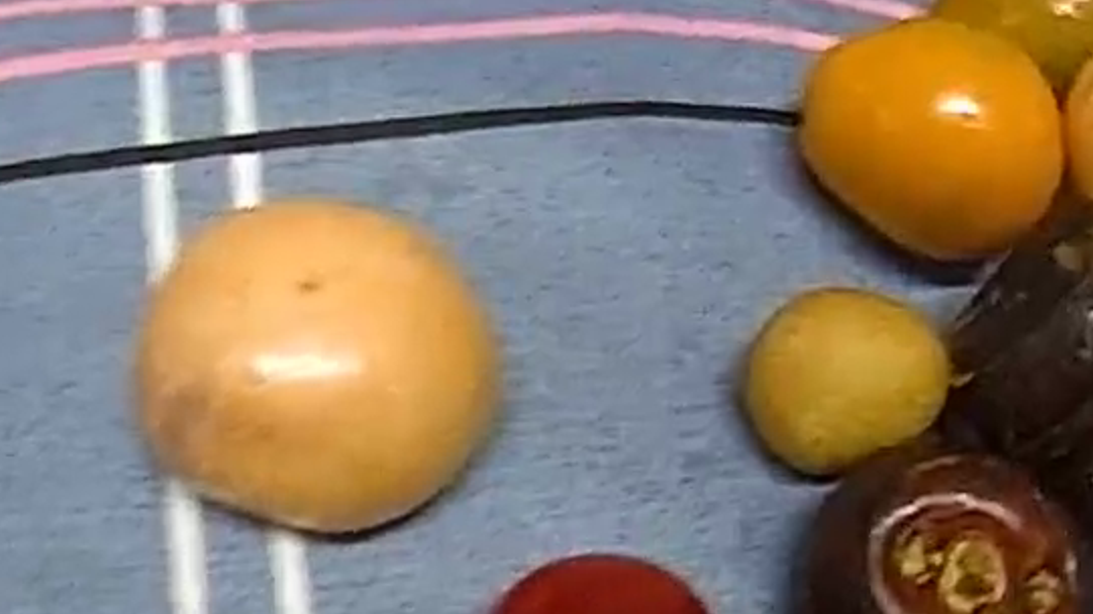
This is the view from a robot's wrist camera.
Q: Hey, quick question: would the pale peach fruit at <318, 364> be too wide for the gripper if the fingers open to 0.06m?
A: No
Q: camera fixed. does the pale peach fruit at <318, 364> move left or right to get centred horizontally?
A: Right
